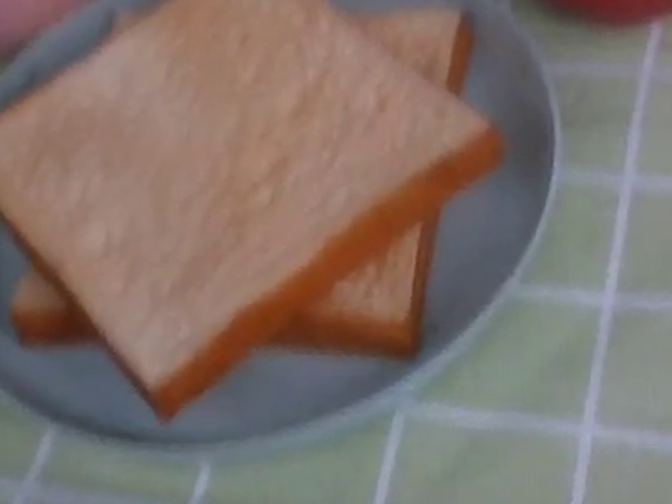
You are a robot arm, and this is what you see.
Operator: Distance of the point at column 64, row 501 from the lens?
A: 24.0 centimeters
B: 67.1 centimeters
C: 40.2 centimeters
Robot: C
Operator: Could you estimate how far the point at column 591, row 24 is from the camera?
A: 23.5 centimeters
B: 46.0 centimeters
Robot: B
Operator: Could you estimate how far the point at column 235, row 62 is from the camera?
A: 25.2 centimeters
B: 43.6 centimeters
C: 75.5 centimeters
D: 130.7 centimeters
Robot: B
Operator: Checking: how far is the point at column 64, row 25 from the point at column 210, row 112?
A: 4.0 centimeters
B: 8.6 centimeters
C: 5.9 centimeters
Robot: B
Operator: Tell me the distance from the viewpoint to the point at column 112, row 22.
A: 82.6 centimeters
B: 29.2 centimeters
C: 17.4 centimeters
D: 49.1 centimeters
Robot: D
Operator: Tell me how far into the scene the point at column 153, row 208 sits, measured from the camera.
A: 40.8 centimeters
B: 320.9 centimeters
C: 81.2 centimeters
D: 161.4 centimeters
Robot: A
